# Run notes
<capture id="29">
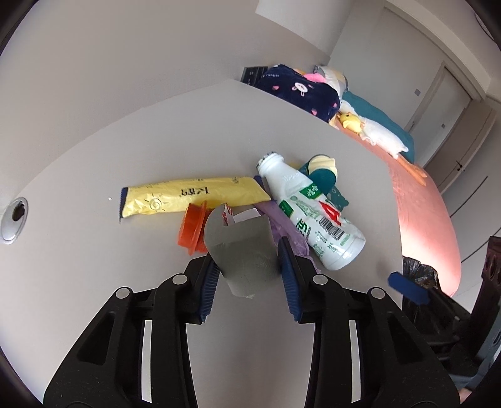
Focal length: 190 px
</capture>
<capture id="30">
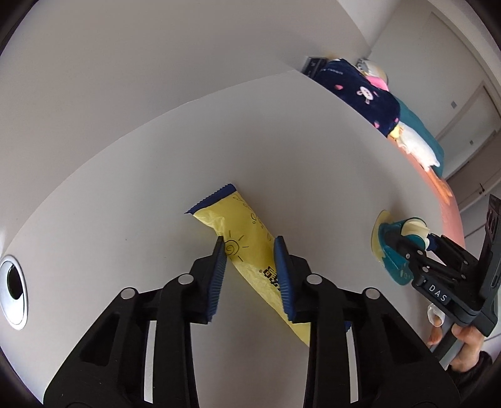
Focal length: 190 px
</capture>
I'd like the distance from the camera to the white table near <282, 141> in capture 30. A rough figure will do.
About 21 centimetres

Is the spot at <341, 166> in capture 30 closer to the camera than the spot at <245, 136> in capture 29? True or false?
True

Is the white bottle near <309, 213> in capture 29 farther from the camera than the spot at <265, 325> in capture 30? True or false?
True

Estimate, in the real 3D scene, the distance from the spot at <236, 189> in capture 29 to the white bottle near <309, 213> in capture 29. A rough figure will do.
About 7 centimetres

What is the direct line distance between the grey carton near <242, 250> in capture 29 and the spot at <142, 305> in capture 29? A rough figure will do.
About 5 centimetres

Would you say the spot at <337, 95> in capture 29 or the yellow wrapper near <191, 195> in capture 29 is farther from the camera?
The spot at <337, 95> in capture 29

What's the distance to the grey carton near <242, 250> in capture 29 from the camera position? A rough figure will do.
About 9 centimetres

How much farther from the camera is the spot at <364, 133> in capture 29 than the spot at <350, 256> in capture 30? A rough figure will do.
118 centimetres

